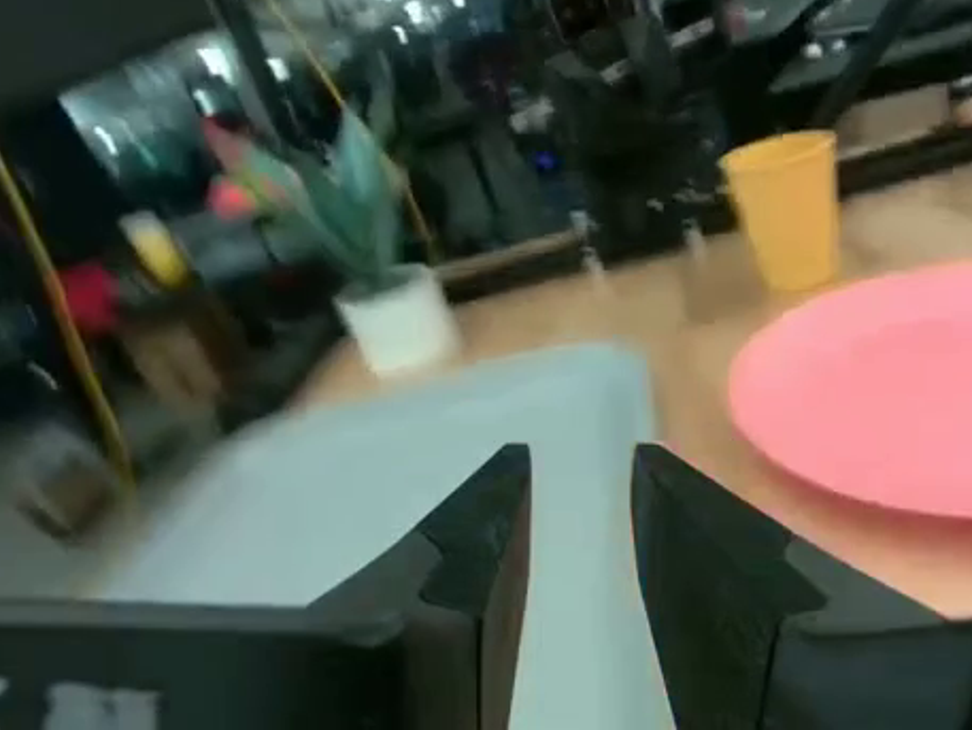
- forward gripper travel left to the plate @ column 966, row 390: 26.1 cm
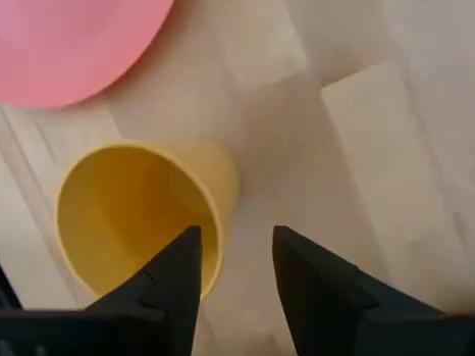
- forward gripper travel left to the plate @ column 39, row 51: 16.2 cm
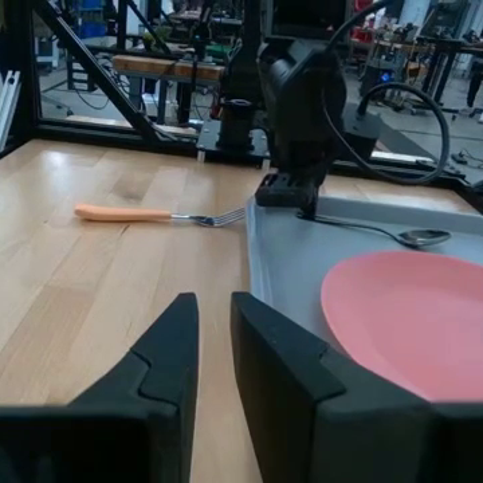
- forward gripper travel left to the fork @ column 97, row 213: 36.3 cm
